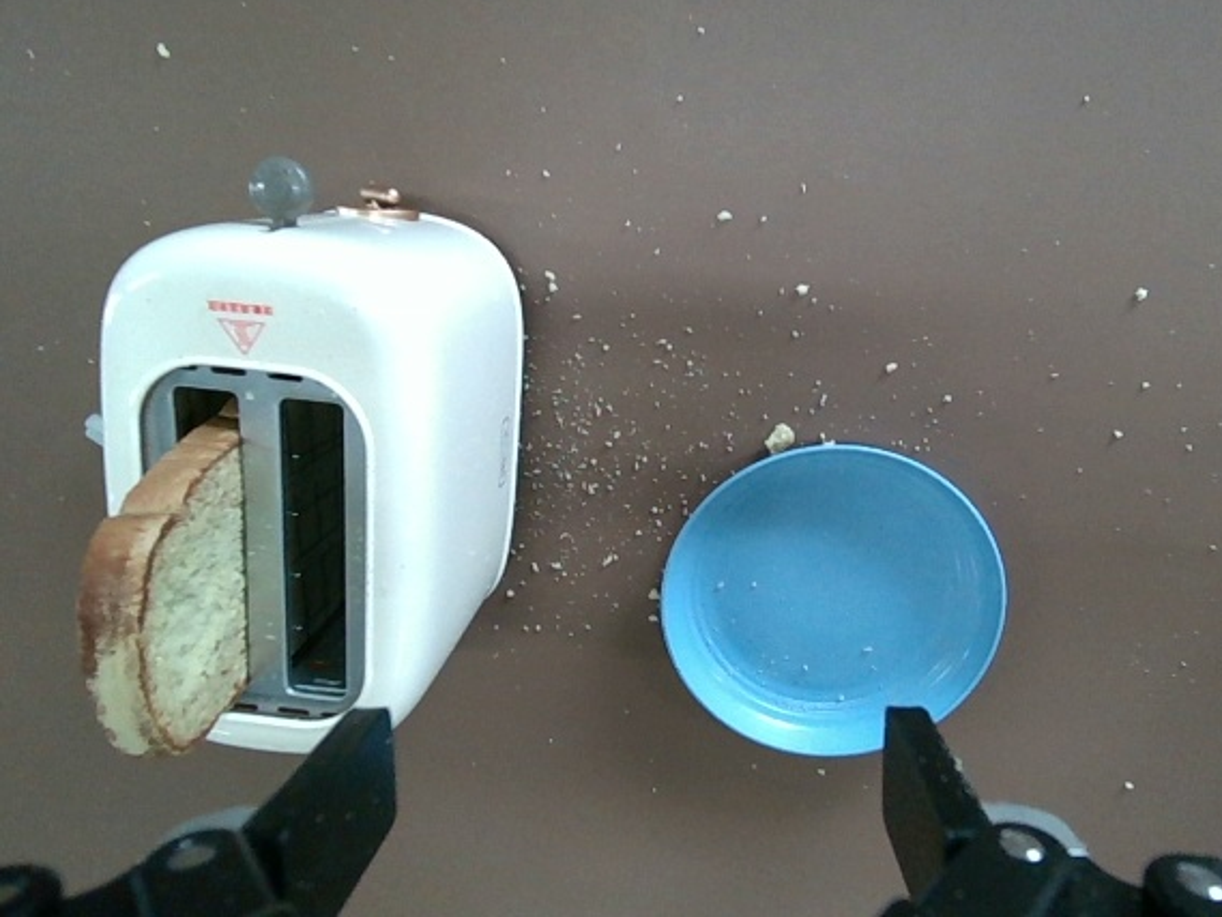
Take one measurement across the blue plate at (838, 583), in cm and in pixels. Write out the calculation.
Physical size: about 19.5 cm
Opposite edges: (679, 673), (985, 525)
Apparent size = sqrt((985 - 679)^2 + (673 - 525)^2) = 340 px
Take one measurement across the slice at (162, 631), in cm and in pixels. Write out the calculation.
Physical size: about 10.0 cm
Opposite edges: (156, 465), (168, 752)
Apparent size = sqrt((168 - 156)^2 + (752 - 465)^2) = 287 px
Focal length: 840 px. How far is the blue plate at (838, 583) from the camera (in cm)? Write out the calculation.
Distance from the camera = focal length * physical size / apparent size = 840 * 19.5 / 340 = 48.2 cm
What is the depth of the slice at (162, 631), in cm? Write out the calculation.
Distance from the camera = focal length * physical size / apparent size = 840 * 10.0 / 287 = 29.3 cm
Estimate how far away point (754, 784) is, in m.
0.535
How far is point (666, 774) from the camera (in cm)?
53.5
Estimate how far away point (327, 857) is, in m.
0.122
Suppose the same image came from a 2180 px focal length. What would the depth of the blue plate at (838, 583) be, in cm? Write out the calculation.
Distance from the camera = focal length * physical size / apparent size = 2180 * 19.5 / 340 = 125.0 cm
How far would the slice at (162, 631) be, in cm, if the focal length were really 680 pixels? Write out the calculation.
Distance from the camera = focal length * physical size / apparent size = 680 * 10.0 / 287 = 23.7 cm
